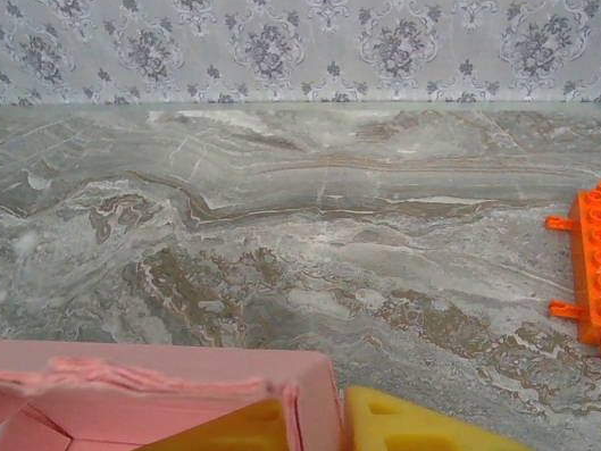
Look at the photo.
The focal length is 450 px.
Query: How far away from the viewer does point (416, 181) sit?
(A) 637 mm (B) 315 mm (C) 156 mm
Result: (B) 315 mm
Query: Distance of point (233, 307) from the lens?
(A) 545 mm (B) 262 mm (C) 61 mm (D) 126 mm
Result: (B) 262 mm
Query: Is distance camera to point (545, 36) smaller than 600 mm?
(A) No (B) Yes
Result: (B) Yes
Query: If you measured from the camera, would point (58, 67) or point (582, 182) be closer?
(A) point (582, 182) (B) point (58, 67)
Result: (A) point (582, 182)
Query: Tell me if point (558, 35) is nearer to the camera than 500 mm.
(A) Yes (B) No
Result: (A) Yes
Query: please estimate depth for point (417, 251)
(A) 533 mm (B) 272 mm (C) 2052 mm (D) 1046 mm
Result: (B) 272 mm
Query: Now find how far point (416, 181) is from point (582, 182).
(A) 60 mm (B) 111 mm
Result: (B) 111 mm
